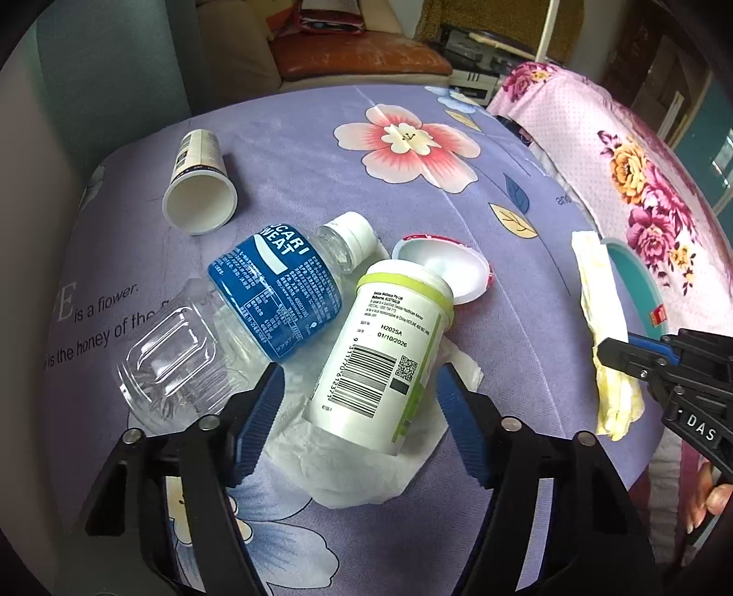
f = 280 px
Next: the purple flowered bedspread at (x=383, y=151) or the white supplement jar, which is closer to the camera?
white supplement jar

The white supplement jar — how wide is it in reality, in millimeters?
45

Estimate the camera's range to the white paper cup. Answer in millimeters.
179

